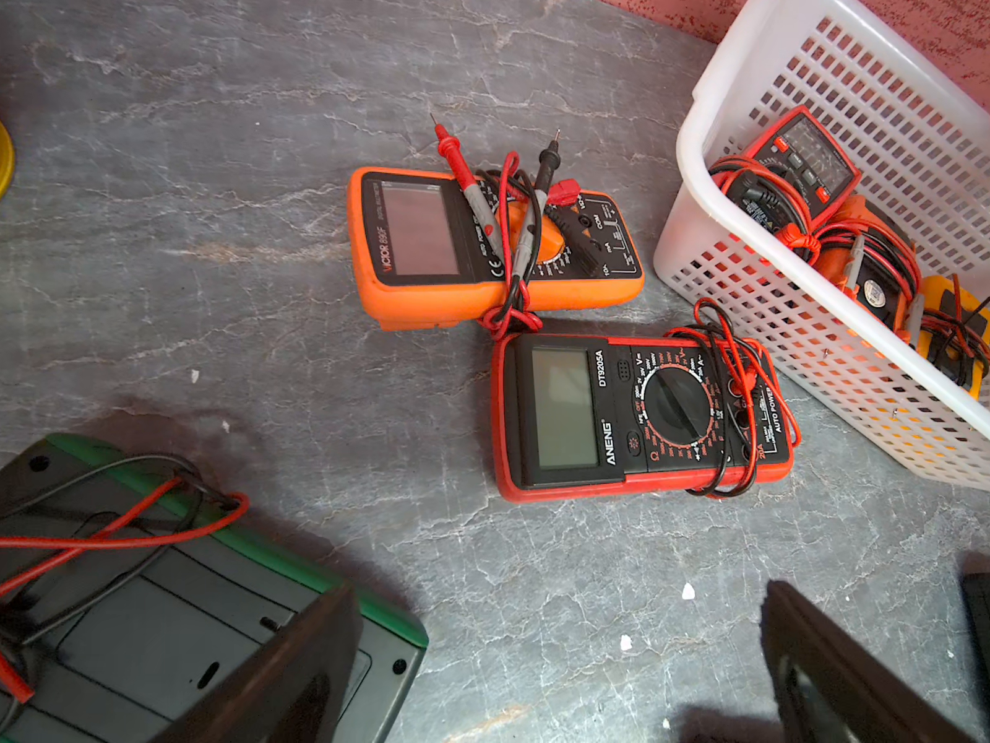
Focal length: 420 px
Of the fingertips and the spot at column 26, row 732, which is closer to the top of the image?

The fingertips.

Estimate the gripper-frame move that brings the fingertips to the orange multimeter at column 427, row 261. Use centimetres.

6.5 cm to the left, then 3.8 cm up, then 14.9 cm forward.

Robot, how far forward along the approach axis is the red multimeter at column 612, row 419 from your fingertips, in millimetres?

About 134 mm.

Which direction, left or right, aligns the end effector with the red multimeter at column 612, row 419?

Right.

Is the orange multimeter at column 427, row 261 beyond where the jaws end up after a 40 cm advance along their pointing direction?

No.

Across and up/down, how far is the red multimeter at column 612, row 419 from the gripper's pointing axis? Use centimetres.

3.1 cm to the right, then 4.1 cm down.

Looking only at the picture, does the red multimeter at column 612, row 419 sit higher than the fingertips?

Yes.

